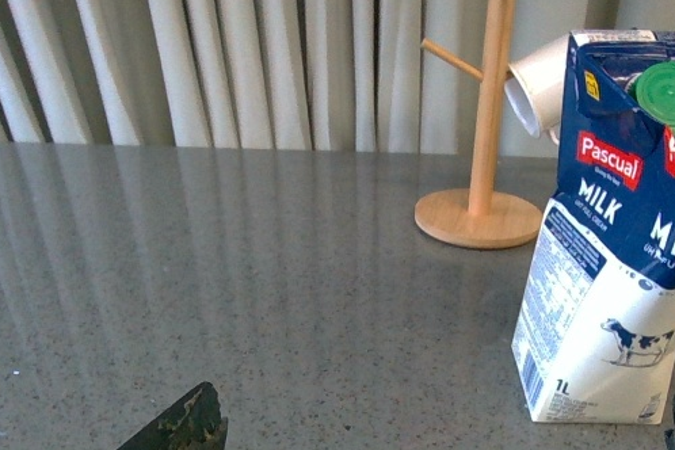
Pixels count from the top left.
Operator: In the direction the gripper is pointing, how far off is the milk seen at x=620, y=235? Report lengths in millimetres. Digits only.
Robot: 148
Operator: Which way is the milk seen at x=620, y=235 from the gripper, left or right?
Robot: right
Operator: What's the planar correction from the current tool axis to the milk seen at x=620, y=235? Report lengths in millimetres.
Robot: 98 right, then 39 down
